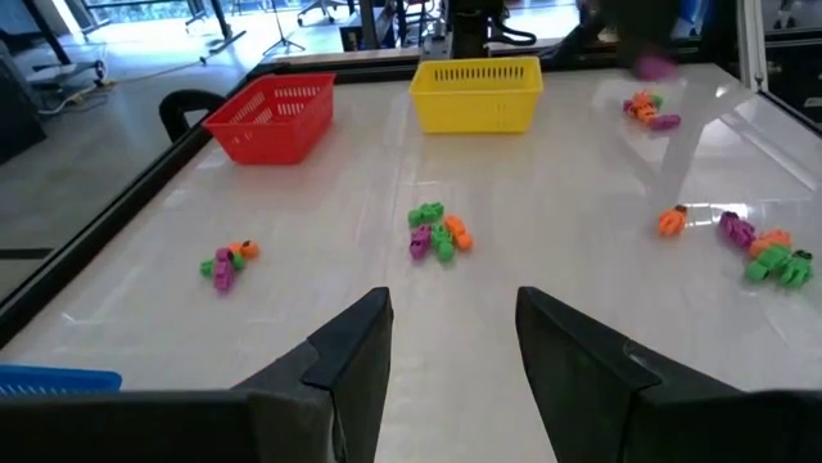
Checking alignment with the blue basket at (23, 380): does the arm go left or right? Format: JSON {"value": "left"}
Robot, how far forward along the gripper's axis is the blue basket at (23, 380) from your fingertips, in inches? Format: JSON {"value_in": 2.8}
